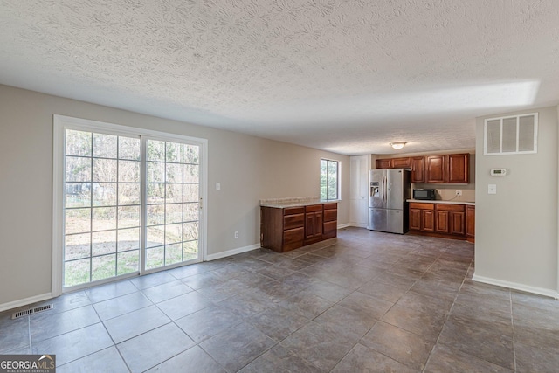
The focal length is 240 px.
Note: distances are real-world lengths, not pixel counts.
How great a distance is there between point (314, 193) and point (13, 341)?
5.76 metres

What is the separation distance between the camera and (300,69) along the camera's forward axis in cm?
214

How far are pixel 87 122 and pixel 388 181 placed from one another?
6.66m

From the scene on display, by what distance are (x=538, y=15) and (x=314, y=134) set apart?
3521 mm

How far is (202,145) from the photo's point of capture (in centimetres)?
424

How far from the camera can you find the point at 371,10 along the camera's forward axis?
1396mm

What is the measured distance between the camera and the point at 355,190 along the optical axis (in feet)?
25.9

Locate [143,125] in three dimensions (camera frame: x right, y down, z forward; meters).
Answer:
(-1.98, -0.89, 3.56)

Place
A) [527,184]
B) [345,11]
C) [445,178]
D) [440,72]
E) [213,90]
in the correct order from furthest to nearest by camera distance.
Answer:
[445,178] > [527,184] > [213,90] > [440,72] > [345,11]

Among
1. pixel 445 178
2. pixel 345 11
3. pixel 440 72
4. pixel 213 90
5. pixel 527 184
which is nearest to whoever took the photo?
pixel 345 11

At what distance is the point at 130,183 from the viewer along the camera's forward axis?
3488 mm

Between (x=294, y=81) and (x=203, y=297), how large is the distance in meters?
2.61

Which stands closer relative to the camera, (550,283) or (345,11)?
(345,11)

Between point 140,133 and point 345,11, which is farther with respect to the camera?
point 140,133

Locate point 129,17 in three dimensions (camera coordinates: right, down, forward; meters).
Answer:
(-0.91, -1.02, 1.48)

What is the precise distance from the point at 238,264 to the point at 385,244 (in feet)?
11.3

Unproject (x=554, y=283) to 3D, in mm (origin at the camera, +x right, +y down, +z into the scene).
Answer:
(3363, 1187, 2990)

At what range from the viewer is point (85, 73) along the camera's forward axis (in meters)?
2.26

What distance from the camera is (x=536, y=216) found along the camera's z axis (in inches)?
122

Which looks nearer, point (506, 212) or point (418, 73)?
point (418, 73)

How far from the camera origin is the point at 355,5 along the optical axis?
4.49 ft

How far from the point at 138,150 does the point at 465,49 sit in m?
3.88

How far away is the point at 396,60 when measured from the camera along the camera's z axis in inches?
77.0
